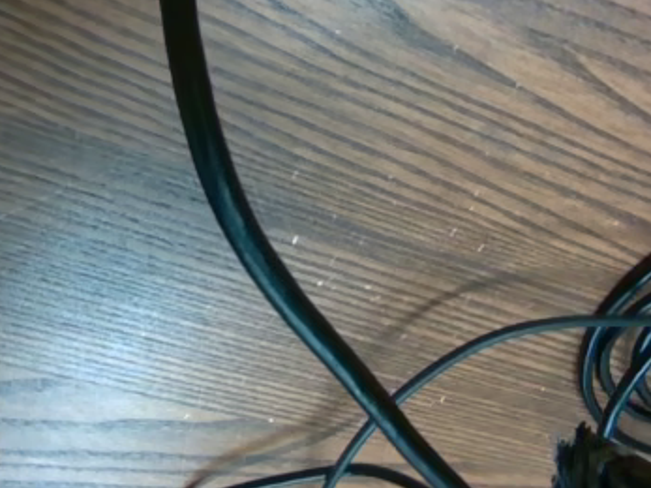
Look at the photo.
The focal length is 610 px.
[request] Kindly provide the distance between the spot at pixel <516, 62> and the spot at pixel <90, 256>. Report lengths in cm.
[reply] 14.1 cm
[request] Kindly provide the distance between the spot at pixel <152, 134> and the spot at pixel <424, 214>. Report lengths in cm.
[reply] 9.0 cm
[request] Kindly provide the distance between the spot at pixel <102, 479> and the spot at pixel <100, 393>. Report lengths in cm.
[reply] 4.6 cm
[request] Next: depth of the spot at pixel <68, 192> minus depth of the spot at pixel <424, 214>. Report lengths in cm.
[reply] -2.8 cm
